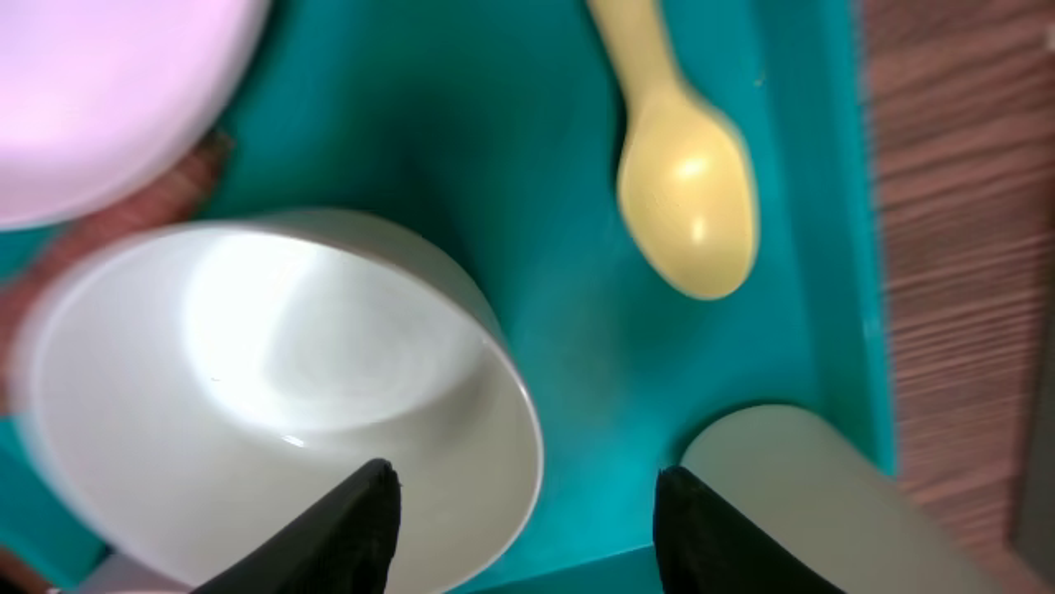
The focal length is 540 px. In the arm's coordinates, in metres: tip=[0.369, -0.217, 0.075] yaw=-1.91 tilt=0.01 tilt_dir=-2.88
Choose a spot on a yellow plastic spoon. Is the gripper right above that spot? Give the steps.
Yellow plastic spoon: pixel (686, 182)
Going straight down, the gripper lands at: (525, 301)
Error right in the picture ≈ 0.040 m
Error up in the picture ≈ 0.039 m
Picture right, in the arm's axes = (cos(yaw), sin(yaw)) = (cos(-1.91), sin(-1.91)) = (-0.333, -0.943)
Picture up, in the arm's axes = (-sin(yaw), cos(yaw)) = (0.943, -0.333)
Move = error right × picture right + error up × picture up = 0.040 × (-0.333, -0.943) + 0.039 × (0.943, -0.333) = (0.023, -0.051) m
New position = tip + move = (0.369, -0.217) + (0.023, -0.051) = (0.392, -0.268) m
Length of the move = √(0.023² + (-0.051)²) = 0.056 m
Lined up (within 0.02 m)? 0.056 ≥ 0.02, so no
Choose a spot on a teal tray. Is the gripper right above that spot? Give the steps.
Teal tray: pixel (426, 113)
Going straight down, the gripper lands at: (525, 301)
Error right in the picture ≈ -0.026 m
Error up in the picture ≈ 0.053 m
Picture right, in the arm's axes = (cos(yaw), sin(yaw)) = (cos(-1.91), sin(-1.91)) = (-0.333, -0.943)
Picture up, in the arm's axes = (-sin(yaw), cos(yaw)) = (0.943, -0.333)
Move = error right × picture right + error up × picture up = -0.026 × (-0.333, -0.943) + 0.053 × (0.943, -0.333) = (0.059, 0.007) m
New position = tip + move = (0.369, -0.217) + (0.059, 0.007) = (0.428, -0.210) m
Length of the move = √(0.059² + 0.007²) = 0.059 m
Lined up (within 0.02 m)? 0.059 ≥ 0.02, so no
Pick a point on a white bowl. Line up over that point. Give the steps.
White bowl: pixel (257, 353)
Going straight down, the gripper lands at: (525, 301)
Error right in the picture ≈ -0.078 m
Error up in the picture ≈ -0.013 m
Picture right, in the arm's axes = (cos(yaw), sin(yaw)) = (cos(-1.91), sin(-1.91)) = (-0.333, -0.943)
Picture up, in the arm's axes = (-sin(yaw), cos(yaw)) = (0.943, -0.333)
Move = error right × picture right + error up × picture up = -0.078 × (-0.333, -0.943) + (-0.013) × (0.943, -0.333) = (0.014, 0.078) m
New position = tip + move = (0.369, -0.217) + (0.014, 0.078) = (0.383, -0.139) m
Length of the move = √(0.014² + 0.078²) = 0.079 m
Already lined up (within 0.02 m)? 0.079 ≥ 0.02, so no
